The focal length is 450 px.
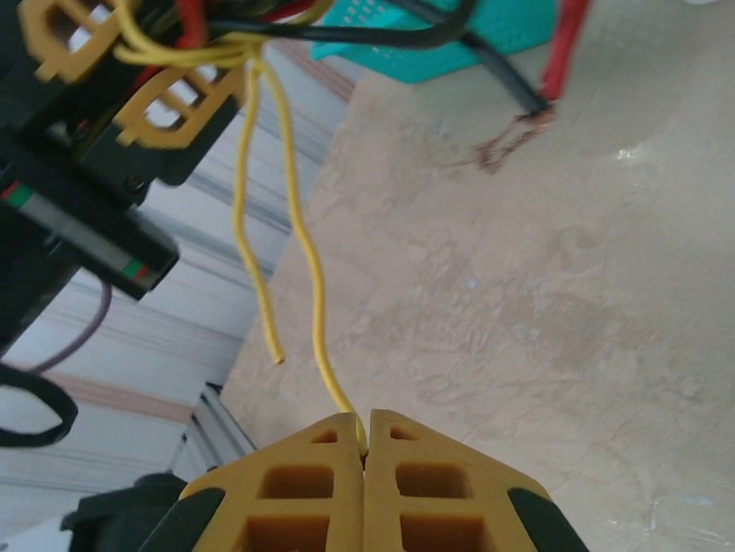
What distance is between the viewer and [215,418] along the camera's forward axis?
56.2cm

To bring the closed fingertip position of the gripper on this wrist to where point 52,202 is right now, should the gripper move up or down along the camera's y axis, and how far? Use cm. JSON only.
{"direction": "up", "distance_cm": 5.3}

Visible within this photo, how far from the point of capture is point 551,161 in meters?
0.304

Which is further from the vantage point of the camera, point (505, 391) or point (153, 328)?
point (153, 328)

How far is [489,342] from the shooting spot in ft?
0.945

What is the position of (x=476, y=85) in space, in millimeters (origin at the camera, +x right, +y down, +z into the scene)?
(100, -168, 405)

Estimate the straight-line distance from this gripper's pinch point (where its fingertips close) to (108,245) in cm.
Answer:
9.7

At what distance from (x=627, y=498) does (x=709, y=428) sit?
0.150 ft

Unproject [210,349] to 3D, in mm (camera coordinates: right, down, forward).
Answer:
(-214, 105, 627)

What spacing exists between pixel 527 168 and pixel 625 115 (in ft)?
0.219

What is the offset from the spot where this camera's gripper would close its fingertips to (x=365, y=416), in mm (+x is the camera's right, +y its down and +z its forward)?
(0, 77, 257)

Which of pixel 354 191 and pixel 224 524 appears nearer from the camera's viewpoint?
pixel 224 524

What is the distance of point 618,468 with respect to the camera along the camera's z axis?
20.5 centimetres

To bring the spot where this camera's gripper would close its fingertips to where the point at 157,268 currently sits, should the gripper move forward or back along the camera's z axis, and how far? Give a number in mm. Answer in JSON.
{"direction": "forward", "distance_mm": 49}

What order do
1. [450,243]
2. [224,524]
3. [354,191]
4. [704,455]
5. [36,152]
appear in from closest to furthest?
[224,524], [36,152], [704,455], [450,243], [354,191]

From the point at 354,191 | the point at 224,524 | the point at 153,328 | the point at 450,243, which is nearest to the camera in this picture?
the point at 224,524

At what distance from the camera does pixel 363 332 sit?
0.393 metres

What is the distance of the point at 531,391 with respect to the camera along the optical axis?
0.830ft

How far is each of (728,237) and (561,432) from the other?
122mm

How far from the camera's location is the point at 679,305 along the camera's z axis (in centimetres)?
21.1

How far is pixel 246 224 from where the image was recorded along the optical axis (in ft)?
2.074

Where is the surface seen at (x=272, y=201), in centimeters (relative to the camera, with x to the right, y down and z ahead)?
(-13.2, -10.2, 64.8)

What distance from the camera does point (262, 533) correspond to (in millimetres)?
61

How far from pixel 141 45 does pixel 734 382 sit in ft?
0.810

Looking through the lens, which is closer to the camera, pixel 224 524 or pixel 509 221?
pixel 224 524

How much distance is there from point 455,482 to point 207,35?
0.414ft

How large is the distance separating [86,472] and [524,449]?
1.842 feet
